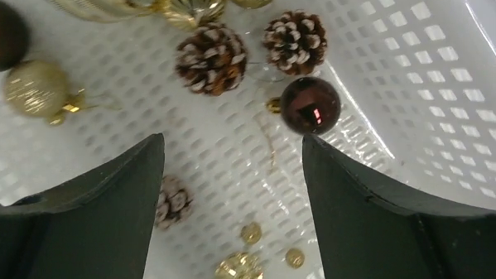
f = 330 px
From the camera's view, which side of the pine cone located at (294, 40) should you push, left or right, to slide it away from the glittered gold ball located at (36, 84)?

left

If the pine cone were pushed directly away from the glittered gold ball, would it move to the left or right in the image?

right

